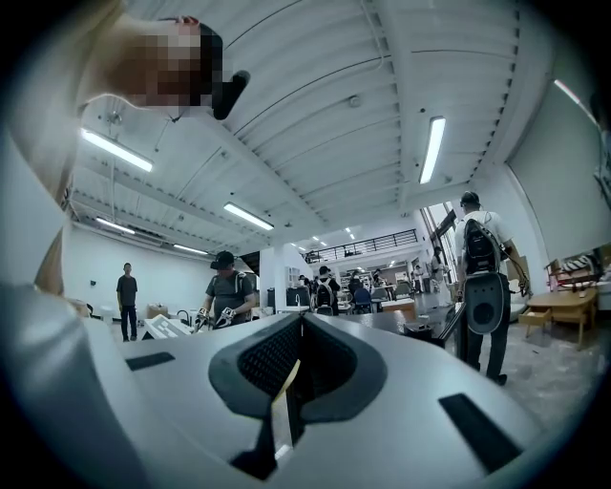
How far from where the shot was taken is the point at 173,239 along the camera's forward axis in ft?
12.365

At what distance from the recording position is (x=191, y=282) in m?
4.472

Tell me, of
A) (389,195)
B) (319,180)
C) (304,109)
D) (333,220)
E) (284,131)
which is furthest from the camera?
(333,220)

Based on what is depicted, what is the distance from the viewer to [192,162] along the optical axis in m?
1.680

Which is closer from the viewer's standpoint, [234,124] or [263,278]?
[234,124]

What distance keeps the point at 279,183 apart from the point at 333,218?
73.73 inches

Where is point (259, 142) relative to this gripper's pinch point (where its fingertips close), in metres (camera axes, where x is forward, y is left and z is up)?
(1.483, 0.539, 1.295)

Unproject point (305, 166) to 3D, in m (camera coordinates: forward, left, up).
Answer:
(2.038, -0.036, 1.118)

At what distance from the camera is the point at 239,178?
2.132 m

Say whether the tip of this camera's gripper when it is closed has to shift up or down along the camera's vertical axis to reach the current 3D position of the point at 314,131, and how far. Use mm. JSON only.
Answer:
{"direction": "up", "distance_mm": 1371}

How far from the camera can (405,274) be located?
419.6cm

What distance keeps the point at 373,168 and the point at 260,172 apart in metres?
1.756

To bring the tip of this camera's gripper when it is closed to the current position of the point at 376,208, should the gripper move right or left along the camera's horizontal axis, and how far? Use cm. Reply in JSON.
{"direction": "right", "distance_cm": 176.9}

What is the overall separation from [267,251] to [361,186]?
322.3 cm

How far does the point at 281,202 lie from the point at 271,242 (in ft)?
5.532

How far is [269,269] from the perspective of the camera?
14.165ft

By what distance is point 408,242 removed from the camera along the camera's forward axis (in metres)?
4.020

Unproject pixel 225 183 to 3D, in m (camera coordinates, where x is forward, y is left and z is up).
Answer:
(2.213, 1.304, 0.976)

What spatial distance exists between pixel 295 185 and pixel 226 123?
1.417 m

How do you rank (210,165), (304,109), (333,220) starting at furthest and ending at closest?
(333,220), (210,165), (304,109)

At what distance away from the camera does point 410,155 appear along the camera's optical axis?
1644mm

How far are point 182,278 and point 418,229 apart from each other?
815.2cm

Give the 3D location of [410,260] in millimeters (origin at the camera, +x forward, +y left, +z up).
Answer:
(4251, -3633, -643)

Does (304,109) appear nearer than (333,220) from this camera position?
Yes

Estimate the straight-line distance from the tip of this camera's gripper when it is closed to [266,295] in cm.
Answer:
452.7

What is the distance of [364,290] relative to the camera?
373.6 centimetres

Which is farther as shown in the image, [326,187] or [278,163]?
[326,187]
